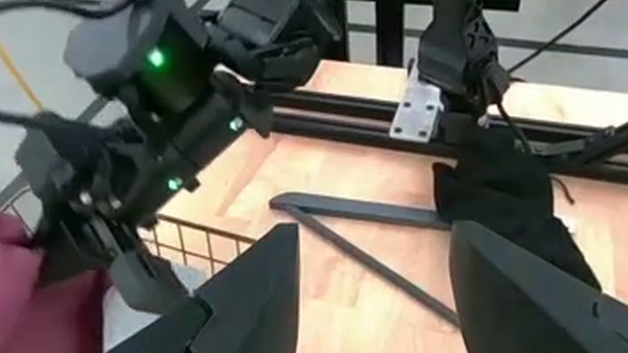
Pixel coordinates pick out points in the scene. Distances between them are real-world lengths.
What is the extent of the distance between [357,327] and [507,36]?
2464 millimetres

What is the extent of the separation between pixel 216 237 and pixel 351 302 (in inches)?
6.90

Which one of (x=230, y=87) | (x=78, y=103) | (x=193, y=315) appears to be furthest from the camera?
(x=78, y=103)

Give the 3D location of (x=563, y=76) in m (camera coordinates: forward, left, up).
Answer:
(2.399, -1.062, 0.426)

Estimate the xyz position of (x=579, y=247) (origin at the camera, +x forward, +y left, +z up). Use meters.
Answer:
(0.564, -0.261, -0.070)

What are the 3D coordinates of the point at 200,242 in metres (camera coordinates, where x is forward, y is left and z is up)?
(0.645, 0.127, -0.073)

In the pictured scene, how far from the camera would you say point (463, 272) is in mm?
98

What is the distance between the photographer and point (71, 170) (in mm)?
357

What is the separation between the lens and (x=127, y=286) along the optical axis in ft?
1.183

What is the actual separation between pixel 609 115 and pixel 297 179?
1.356 feet

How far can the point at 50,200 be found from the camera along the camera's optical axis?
377 mm

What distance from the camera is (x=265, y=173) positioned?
2.354 feet

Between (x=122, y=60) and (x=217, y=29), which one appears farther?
(x=217, y=29)

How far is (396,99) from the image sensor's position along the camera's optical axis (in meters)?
0.801

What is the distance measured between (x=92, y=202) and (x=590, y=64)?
2.526m

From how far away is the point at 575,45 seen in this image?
2.567m

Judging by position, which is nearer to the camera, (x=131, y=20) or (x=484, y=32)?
(x=131, y=20)

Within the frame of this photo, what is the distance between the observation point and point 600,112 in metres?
0.741

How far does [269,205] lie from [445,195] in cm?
20.3

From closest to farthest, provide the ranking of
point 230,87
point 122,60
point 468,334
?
point 468,334
point 122,60
point 230,87

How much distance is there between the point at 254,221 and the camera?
0.660 m

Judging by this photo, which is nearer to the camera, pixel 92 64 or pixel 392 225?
pixel 92 64

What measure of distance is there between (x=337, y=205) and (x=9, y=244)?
35.2 centimetres
